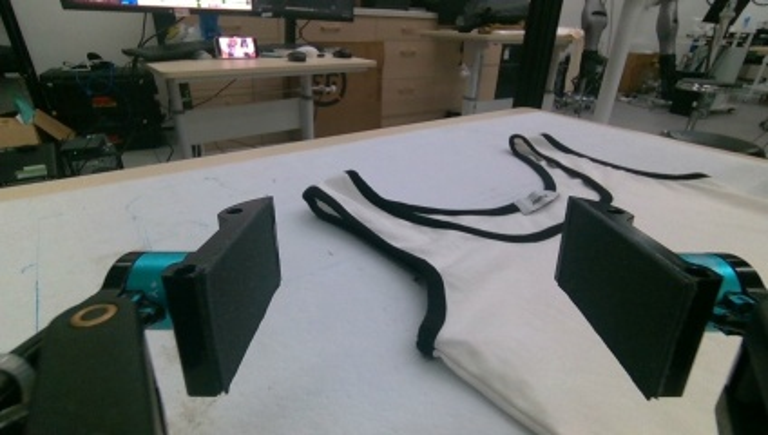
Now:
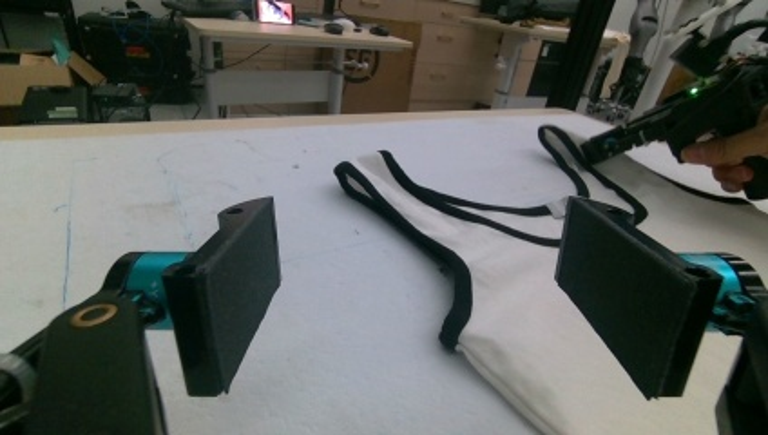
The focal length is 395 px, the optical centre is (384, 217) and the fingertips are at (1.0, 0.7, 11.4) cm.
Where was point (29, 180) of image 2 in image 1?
out of view
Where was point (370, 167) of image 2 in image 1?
[337, 188]
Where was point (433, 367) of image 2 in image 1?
[413, 376]
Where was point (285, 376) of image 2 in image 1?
[266, 405]
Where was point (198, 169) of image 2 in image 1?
[168, 211]
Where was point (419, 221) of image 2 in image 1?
[390, 234]
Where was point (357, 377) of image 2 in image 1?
[339, 397]
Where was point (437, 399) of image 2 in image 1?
[418, 407]
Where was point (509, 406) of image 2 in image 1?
[489, 403]
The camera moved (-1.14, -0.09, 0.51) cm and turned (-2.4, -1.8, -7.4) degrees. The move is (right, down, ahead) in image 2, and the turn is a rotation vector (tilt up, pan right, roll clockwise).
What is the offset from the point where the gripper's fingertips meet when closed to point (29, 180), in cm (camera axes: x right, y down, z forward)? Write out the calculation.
Match in image 1: out of view, so can't triangulate
Depth ≈ 24.3 cm
Right of the camera ≈ -22.1 cm
Down from the camera ≈ -2.3 cm
From the fingertips = (right, down, depth) - fingertips = (-22.1, -2.3, 24.3) - (1.0, 0.7, 11.4) = (-23.1, -3.0, 12.9) cm
If I closed now, would that point be between the fingertips? no
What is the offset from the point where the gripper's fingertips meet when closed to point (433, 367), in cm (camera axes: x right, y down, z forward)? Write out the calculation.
Match in image 1: (413, 376)
Lens distortion: small
Corrected for the turn = (413, 376) rotated by (2.4, 1.8, 7.4) degrees = (406, 361)
Disparity in x = 406 - 433 = -27 px
Pixels from centre = 406 - 384 = 22 px
Depth = (focal length · move right - pixels from centre · move ahead) / disparity = (395 · (-1.14) - 22 · 0.51) / (-27) = (-450.3 - 11.22) / (-27) = -461.52 / (-27) = 17.1 cm
Right of the camera = (x - centre x) · depth / focal length = (433 - 384) · 17.1 / 395 = 2.1 cm
Down from the camera = (y - centre y) · depth / focal length = (367 - 217) · 17.1 / 395 = 6.5 cm
From the fingertips = (right, down, depth) - fingertips = (2.1, 6.5, 17.1) - (1.0, 0.7, 11.4) = (1.1, 5.8, 5.7) cm
If I closed now, would that point be between the fingertips? no
